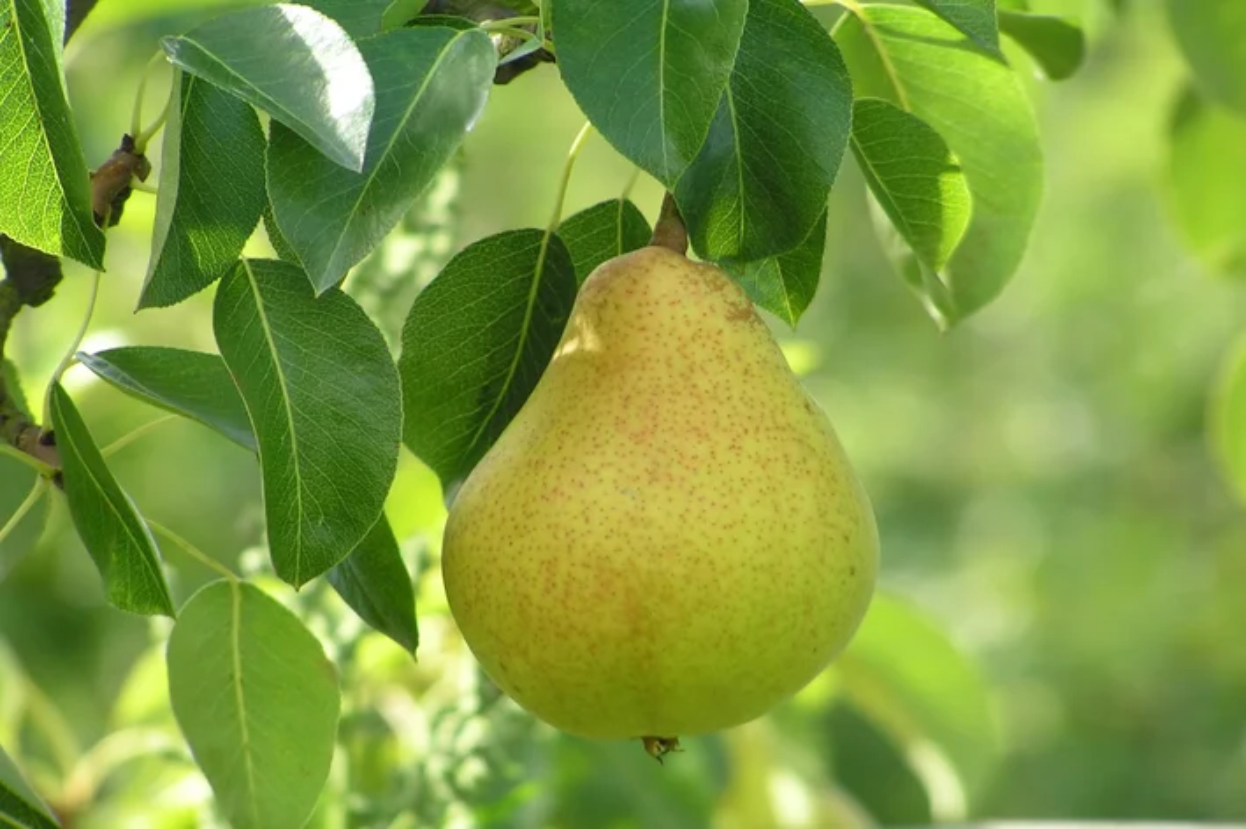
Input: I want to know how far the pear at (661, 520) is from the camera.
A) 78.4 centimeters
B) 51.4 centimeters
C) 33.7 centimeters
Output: B
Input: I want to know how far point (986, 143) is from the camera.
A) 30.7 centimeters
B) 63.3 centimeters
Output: B
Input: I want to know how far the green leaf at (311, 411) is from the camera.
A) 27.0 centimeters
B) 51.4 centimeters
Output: B
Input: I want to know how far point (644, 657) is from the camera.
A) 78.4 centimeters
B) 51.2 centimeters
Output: B
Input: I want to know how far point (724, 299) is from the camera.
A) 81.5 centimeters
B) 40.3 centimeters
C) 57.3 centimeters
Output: C
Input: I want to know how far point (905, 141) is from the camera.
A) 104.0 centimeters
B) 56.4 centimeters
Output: B
